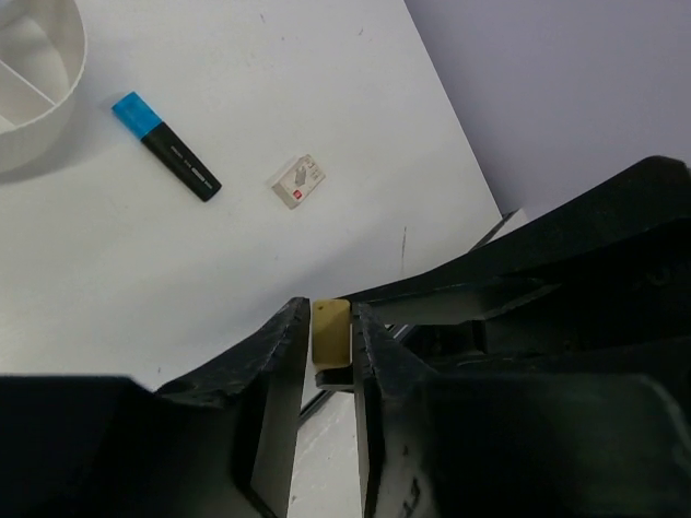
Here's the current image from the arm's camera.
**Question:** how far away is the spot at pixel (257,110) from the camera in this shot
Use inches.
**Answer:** Maybe 17.4 in.

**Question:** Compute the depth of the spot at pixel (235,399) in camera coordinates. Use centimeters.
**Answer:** Roughly 6.3 cm from the viewpoint.

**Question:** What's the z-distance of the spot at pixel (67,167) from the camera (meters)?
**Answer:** About 0.327 m from the camera.

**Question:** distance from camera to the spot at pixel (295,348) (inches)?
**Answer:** It's about 4.5 in away.

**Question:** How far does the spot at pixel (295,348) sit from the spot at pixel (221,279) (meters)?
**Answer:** About 0.290 m apart.

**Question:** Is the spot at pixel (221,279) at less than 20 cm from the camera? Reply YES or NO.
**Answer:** NO

